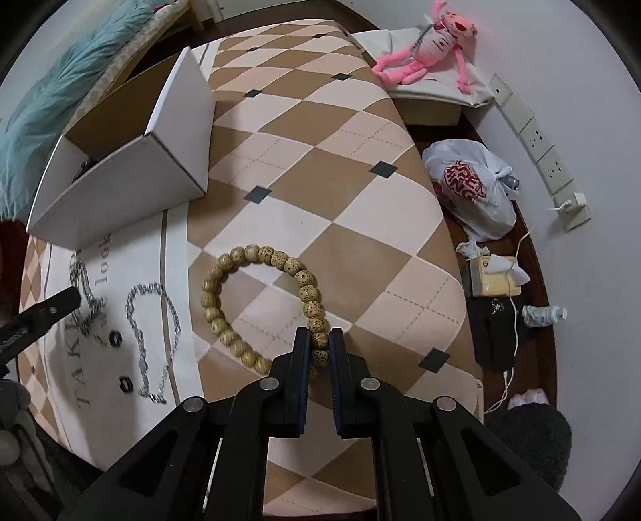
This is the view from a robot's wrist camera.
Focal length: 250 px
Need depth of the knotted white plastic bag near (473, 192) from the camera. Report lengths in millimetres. ~434mm.
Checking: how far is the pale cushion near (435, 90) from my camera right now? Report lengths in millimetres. ~476mm.
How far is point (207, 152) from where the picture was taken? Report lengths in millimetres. ~161mm.
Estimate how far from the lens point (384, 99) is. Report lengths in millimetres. ~166mm.
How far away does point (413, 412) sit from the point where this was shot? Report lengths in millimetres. ~68mm.
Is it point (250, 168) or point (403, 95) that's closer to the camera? Point (250, 168).
